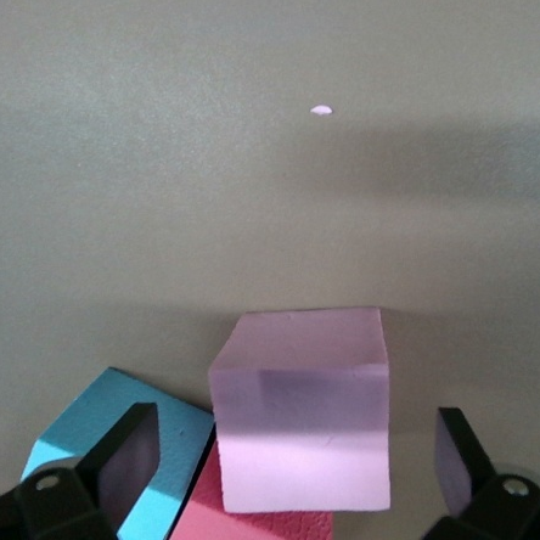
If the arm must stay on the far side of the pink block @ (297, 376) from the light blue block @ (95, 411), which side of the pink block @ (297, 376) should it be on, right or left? Right.
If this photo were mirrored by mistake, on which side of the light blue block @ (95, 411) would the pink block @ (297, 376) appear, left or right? Left.
